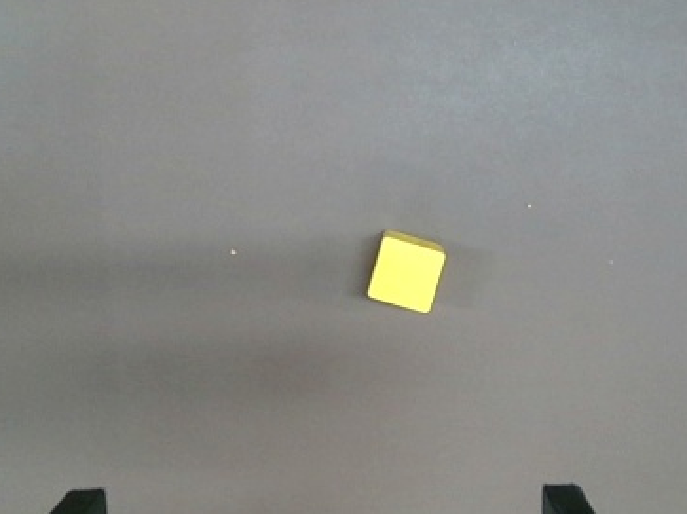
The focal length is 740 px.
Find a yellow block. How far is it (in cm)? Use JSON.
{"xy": [410, 262], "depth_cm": 55.7}
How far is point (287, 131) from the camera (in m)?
0.597
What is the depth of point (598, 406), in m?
0.615
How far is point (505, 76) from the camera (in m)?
0.583
